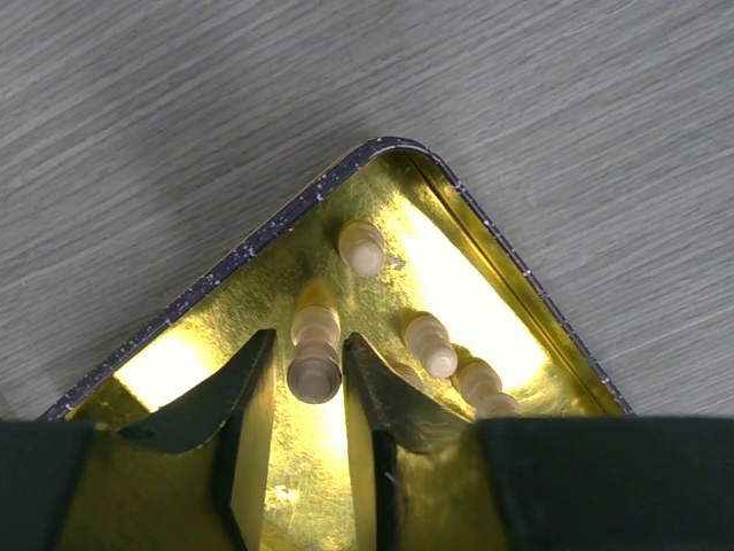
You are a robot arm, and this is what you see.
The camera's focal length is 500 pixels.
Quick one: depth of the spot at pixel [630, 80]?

17.7 cm

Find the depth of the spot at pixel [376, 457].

7.0 cm

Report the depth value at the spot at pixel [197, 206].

17.3 cm

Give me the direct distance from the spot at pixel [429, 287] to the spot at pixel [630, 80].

9.7 cm

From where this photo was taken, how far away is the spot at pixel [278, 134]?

17.0 cm

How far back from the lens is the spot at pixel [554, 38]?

17.1 cm

